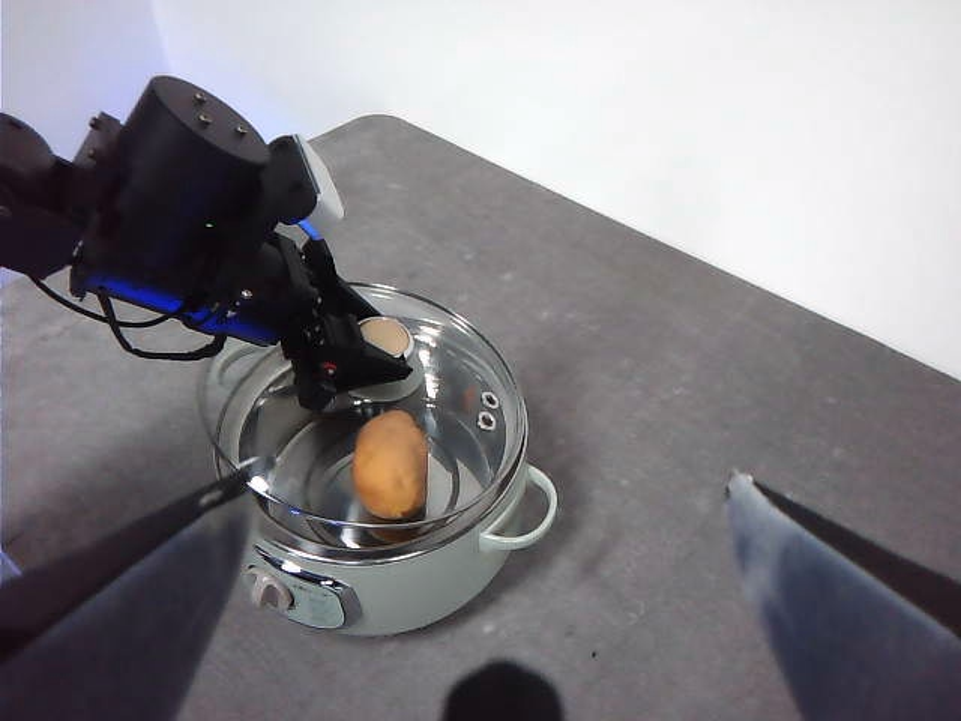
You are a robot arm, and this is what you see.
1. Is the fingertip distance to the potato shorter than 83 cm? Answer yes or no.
Yes.
